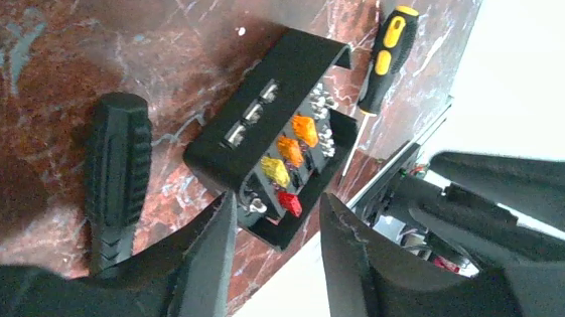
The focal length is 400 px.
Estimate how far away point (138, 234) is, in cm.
16.4
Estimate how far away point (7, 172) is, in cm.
10.9
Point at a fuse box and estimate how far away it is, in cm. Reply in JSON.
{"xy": [299, 154], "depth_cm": 18.2}
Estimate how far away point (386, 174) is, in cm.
48.5
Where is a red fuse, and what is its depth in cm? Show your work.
Pixel: (288, 199)
Edges: (279, 192), (302, 211)
Apparent span = sqrt((302 - 279)^2 + (211 - 192)^2) = 30 px
Actual span ≈ 1.6 cm
Distance from the camera = focal length * actual span / apparent span = 400 * 1.6 / 30 = 21.3 cm
